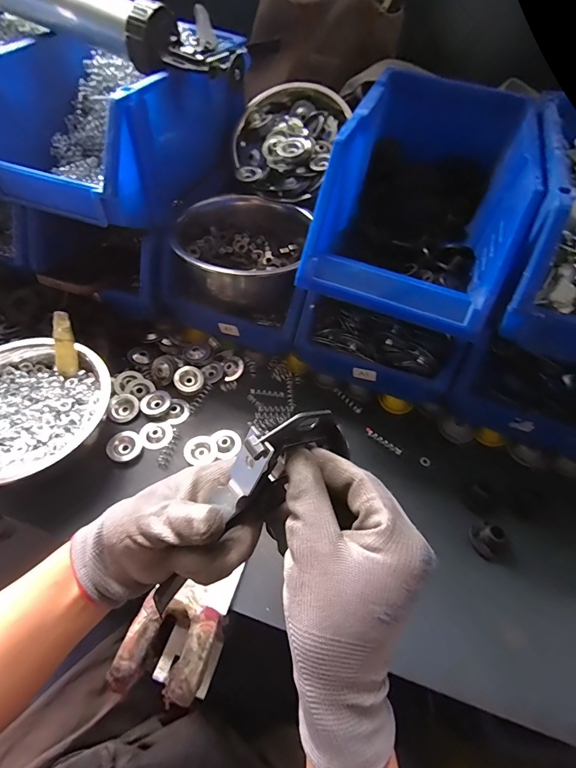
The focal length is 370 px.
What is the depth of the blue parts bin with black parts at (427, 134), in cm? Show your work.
Opposite edges: (468, 84), (397, 318)
True size ≈ 29.4 cm
Apparent size = √((468 − 397)² + (318 − 84)²) = 245 px
Distance from the camera = focal length × true size ÷ apparent size = 370 × 29.4 ÷ 245 = 44.4 cm
